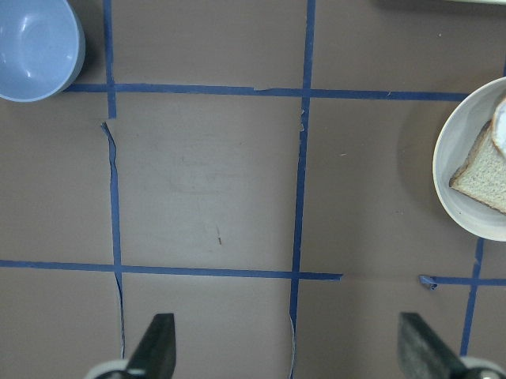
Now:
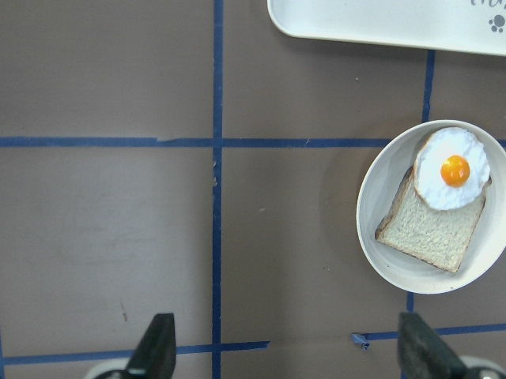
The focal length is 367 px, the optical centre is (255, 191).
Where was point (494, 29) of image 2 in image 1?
out of view
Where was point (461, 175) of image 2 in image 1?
out of view
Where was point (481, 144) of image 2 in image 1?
out of view
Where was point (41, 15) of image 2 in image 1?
out of view
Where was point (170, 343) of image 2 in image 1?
on the gripper
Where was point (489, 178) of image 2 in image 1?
out of view
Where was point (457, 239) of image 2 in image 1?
out of view
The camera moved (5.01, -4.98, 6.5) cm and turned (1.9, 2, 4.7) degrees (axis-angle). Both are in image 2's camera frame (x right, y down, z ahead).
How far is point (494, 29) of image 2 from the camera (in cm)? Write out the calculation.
Same point in image 1: out of view, so can't triangulate
Depth ≈ 38.1 cm
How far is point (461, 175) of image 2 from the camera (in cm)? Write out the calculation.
Same point in image 1: out of view, so can't triangulate
Depth ≈ 39.0 cm
